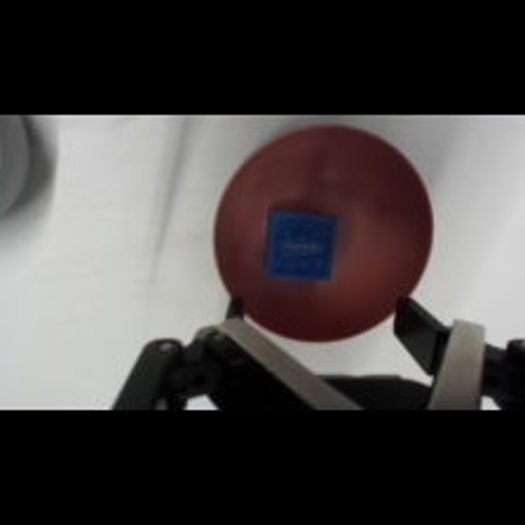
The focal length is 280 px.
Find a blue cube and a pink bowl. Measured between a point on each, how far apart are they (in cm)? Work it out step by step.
Blue cube: at (301, 244), depth ≈ 25.4 cm
Pink bowl: at (387, 188), depth ≈ 24.3 cm
Difference in the image plane ≈ 8.7 cm
Depth difference = 25.4 - 24.3 = 1.1 cm
Straight-line distance = √(difference in the image plane² + depth difference²) = √(8.7² + 1.1²) = 8.8 cm
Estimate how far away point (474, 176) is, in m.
0.273
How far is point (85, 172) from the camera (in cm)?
26.9
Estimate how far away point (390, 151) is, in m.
0.213
